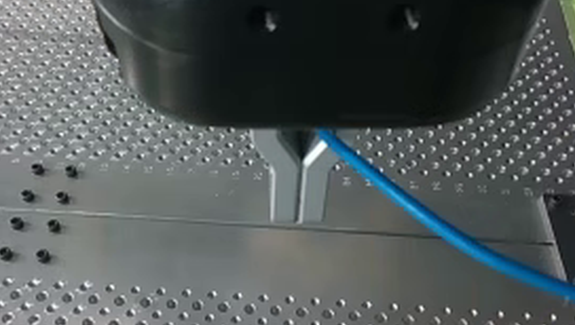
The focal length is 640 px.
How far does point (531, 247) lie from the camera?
0.544 m

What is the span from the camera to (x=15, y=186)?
0.551 metres

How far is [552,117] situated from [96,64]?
464mm

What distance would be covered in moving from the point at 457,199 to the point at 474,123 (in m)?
0.101

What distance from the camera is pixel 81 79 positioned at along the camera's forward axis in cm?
64.9

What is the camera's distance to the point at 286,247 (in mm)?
528

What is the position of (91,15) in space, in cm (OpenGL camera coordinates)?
(-22.1, 16.6, -72.0)

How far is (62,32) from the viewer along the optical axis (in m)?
0.695

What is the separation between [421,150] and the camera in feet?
2.002

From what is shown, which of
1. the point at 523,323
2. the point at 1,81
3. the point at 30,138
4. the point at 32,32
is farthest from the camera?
the point at 32,32

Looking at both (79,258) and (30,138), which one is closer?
(79,258)

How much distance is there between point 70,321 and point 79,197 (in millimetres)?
120

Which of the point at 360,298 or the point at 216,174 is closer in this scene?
the point at 360,298

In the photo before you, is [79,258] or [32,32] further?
[32,32]

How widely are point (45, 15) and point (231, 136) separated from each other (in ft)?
0.917

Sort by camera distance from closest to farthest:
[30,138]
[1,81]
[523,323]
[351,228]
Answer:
1. [523,323]
2. [351,228]
3. [30,138]
4. [1,81]

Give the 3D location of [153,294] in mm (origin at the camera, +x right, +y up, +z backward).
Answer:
(-104, -102, -490)

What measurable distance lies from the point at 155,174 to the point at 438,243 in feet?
0.828

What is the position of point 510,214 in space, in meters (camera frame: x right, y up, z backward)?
(0.192, -0.045, -0.567)

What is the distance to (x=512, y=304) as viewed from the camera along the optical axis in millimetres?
507

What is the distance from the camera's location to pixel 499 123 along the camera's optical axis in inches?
25.24

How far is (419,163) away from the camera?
0.599 metres

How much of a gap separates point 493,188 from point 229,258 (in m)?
0.246
